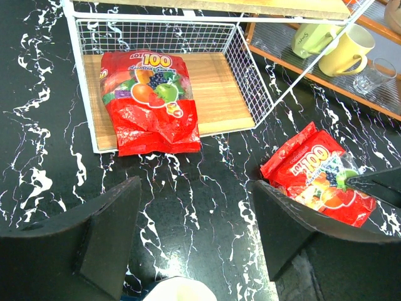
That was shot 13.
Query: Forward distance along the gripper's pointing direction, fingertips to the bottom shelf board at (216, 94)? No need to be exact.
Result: 321 millimeters
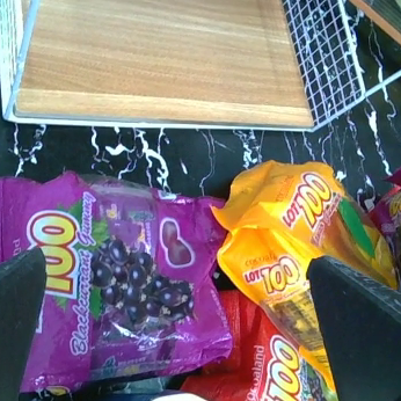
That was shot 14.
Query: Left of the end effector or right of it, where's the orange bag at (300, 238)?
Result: right
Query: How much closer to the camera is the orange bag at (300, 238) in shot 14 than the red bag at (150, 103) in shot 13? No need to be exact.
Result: 51 millimeters
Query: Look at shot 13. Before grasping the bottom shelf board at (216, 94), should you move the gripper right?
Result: yes
